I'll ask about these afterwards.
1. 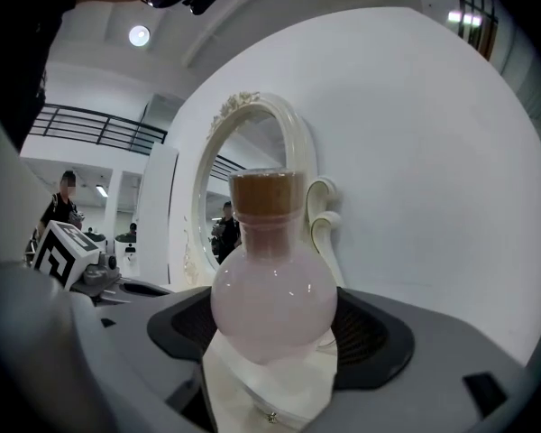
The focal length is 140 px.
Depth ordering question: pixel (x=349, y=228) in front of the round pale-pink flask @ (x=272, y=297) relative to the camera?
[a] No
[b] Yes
[a]

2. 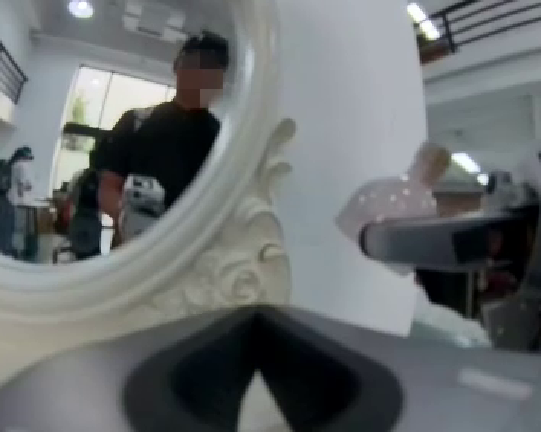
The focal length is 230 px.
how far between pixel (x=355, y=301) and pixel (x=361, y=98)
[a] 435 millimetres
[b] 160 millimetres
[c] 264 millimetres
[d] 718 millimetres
[a]

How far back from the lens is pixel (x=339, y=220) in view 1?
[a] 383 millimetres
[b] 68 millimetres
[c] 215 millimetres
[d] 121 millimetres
[c]

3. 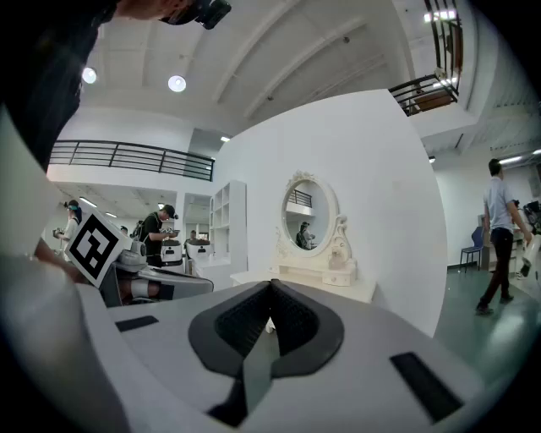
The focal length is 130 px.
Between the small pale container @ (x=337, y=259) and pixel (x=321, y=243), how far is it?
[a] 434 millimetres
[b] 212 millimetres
[b]

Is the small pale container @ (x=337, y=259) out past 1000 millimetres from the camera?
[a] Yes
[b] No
[b]

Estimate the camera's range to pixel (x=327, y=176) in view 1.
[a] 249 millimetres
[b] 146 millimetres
[a]

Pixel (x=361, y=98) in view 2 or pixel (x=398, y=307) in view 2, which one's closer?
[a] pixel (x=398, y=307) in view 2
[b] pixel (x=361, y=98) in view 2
[b]

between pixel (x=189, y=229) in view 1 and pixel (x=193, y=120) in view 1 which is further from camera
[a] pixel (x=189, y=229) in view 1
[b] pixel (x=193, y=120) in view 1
[b]

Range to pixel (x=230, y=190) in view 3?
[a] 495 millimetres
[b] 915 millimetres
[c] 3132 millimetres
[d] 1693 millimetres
[d]

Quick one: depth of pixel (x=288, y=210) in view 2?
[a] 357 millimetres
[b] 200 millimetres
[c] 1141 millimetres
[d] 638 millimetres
[a]

